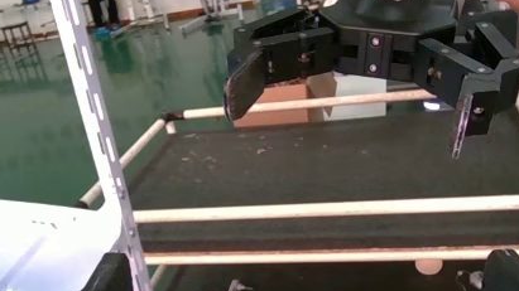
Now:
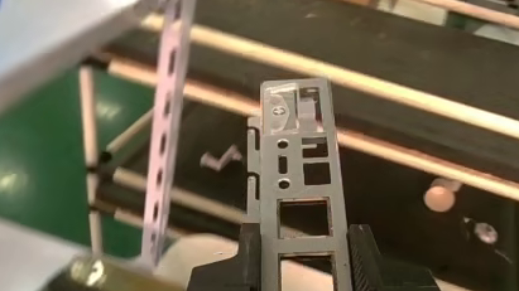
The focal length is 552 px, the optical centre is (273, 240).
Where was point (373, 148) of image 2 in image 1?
[340, 256]
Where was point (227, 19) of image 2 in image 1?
[192, 182]
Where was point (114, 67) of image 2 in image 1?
hidden
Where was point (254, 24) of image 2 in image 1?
[214, 180]
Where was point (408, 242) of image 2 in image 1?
out of view
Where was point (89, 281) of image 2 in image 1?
out of view
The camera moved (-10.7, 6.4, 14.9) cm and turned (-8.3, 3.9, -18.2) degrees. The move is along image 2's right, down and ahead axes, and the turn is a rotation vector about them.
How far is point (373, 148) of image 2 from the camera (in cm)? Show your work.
Same point in image 1: (340, 256)
Lens distortion: small
Corrected for the turn = (340, 256) rotated by (8.3, -3.9, 18.2) degrees = (307, 191)
Parallax in x = 307 - 373 = -66 px
Pixels from centre = 307 - 273 = 34 px
Depth = (focal length × move right - pixels from centre × move ahead) / parallax = (552 × (-10.7) - 34 × 14.9) / (-66) = (-5906.4 - 506.6) / (-66) = -6413 / (-66) = 97.2 cm
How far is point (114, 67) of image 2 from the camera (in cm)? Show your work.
Same point in image 1: hidden, so can't triangulate
Depth ≈ 111.0 cm
